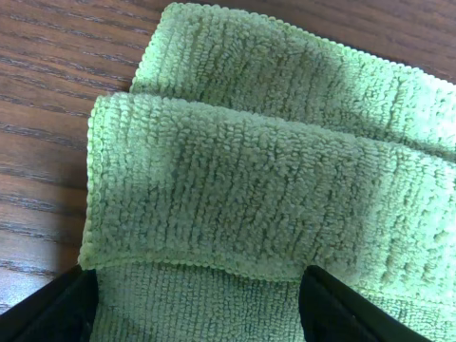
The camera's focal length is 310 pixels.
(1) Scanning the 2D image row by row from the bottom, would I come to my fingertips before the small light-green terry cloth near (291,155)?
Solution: yes
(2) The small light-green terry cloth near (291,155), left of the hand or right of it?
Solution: right
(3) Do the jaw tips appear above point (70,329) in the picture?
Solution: yes
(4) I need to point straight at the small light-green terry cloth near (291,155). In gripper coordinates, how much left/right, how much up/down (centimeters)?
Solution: right 2.9, up 3.6
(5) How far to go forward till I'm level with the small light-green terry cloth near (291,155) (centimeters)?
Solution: 1.3
